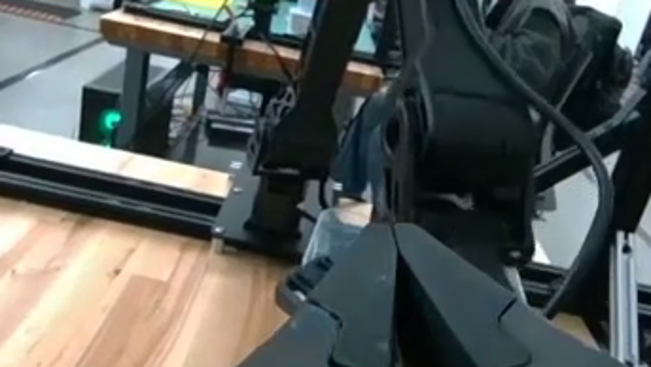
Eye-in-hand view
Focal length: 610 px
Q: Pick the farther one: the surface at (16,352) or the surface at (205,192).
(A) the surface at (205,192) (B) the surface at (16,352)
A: (A)
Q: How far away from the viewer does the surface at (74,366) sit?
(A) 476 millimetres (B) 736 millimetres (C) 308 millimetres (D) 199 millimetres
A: (A)
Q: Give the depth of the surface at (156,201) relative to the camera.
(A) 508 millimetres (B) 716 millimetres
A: (B)
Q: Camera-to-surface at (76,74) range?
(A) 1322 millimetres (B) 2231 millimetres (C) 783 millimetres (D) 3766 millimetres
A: (D)
